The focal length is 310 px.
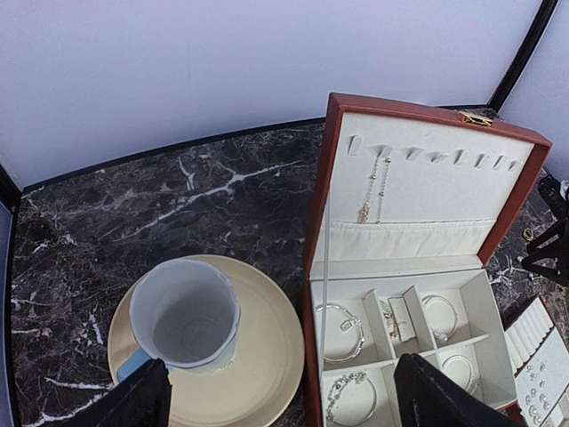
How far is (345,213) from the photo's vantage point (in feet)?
0.865

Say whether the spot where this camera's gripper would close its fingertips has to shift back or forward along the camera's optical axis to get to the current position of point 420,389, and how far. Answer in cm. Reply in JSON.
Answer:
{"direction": "back", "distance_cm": 1.9}

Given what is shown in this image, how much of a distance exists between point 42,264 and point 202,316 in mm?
242

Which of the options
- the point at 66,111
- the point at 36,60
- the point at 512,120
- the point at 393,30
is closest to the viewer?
the point at 36,60

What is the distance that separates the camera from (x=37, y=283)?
0.998 ft

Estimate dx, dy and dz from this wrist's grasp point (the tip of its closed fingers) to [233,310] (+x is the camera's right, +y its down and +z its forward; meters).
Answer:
(-0.034, 0.014, 0.119)

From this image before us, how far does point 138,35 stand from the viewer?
0.312 m

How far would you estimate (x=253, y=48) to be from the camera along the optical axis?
0.393 meters

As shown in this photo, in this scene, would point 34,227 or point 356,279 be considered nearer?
point 356,279

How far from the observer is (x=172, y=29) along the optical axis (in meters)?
0.326

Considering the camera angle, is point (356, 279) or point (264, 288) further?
point (264, 288)

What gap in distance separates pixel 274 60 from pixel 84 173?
343 millimetres

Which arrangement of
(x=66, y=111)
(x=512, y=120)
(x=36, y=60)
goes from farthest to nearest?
(x=512, y=120) > (x=66, y=111) > (x=36, y=60)

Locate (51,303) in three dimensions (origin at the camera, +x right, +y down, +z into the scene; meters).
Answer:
(-0.277, 0.109, 0.293)

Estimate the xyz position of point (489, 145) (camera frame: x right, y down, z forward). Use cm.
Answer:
(19.1, -6.2, 22.3)

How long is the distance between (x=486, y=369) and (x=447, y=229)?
0.612ft

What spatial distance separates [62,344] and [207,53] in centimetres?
41.4

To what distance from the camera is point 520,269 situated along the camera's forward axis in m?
0.383

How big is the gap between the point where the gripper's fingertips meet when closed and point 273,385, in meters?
0.211

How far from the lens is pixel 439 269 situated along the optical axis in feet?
0.999

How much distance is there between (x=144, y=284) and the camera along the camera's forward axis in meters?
0.212

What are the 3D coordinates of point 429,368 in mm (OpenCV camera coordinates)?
(46, 46, 76)

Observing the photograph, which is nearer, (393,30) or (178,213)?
(178,213)

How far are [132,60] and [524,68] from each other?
0.940m

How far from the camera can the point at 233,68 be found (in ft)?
1.342

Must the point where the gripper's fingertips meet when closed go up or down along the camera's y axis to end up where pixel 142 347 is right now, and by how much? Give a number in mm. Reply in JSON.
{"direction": "down", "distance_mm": 37}

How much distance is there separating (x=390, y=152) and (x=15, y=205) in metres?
0.550
